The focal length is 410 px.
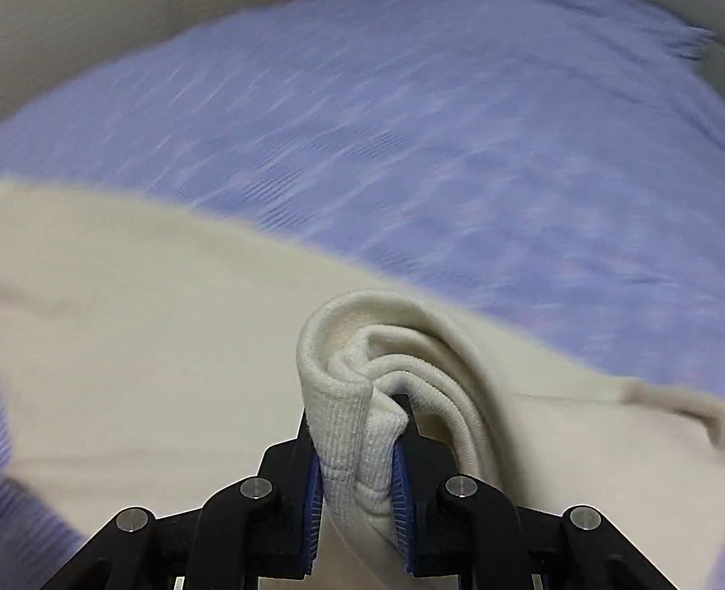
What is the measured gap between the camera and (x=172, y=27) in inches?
51.73

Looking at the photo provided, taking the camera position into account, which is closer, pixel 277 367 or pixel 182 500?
pixel 182 500

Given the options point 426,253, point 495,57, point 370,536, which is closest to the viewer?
point 370,536

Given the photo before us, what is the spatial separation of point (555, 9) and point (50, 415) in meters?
1.315

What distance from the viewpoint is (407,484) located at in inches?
3.16

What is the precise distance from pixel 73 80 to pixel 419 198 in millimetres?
829

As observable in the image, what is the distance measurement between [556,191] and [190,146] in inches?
16.69

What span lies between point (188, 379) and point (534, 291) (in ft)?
0.882

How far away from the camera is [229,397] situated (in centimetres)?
24.2

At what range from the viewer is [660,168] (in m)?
0.524

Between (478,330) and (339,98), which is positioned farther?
(339,98)

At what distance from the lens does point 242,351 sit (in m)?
0.263

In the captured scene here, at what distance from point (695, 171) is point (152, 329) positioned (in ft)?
2.812

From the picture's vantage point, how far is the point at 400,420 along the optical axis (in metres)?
0.097

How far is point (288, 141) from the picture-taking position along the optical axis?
44.6 cm

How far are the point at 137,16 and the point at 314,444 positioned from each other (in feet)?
5.766

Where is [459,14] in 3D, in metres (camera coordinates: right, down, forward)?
(0.262, -0.743, 0.897)

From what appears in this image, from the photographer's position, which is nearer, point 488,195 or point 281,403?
point 281,403

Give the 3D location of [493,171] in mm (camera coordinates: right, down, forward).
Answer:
(144, -135, 426)

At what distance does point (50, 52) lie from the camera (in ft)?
3.112

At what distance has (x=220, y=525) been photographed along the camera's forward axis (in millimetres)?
63

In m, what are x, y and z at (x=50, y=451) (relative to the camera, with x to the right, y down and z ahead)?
(-0.190, 0.096, 0.186)

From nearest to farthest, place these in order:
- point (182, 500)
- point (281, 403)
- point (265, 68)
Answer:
point (182, 500)
point (281, 403)
point (265, 68)
